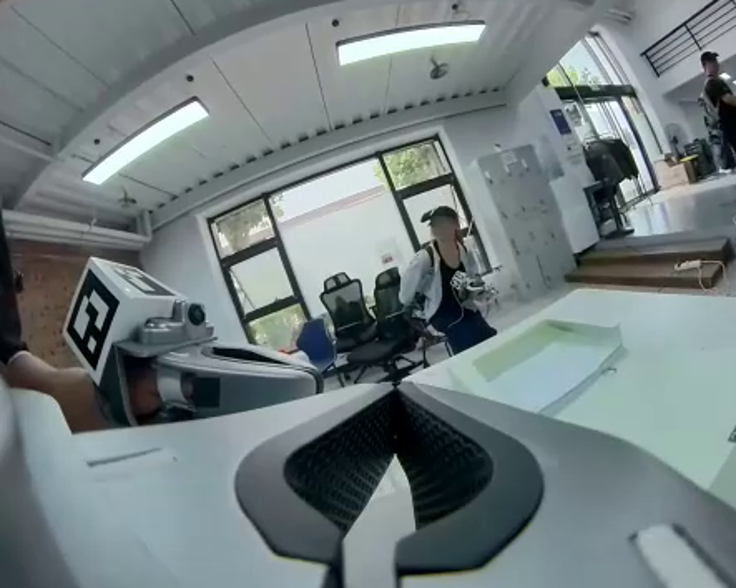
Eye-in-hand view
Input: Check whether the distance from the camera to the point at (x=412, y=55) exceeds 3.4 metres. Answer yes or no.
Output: No
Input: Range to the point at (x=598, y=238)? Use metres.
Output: 2.493 metres
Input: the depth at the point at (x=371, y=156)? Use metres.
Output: 3.226 metres
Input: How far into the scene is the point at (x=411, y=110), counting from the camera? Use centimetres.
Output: 276.7 centimetres
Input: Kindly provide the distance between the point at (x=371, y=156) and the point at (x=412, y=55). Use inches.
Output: 60.6 inches
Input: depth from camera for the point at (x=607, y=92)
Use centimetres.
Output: 277.2 centimetres
